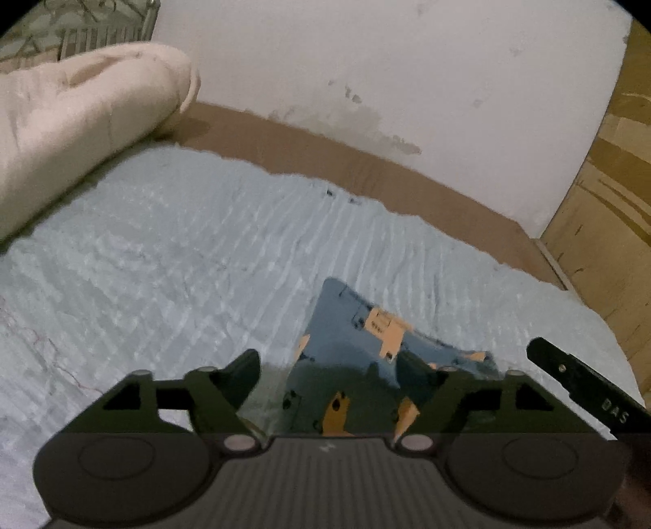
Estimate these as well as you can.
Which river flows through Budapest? The Danube
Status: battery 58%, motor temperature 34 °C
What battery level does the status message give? 58%
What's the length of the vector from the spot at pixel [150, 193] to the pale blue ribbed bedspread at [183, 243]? Looks like 14.3 cm.
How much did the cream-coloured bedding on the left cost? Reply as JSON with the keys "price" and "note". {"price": null, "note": "The photo doesn't show what it cost."}
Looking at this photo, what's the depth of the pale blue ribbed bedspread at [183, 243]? 32.6 cm from the camera.
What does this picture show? A black gripper is held over a bed with a pale, ribbed cover, where a patterned blue-grey cloth lies in front of it and a thick cream bundle of bedding sits to the left.
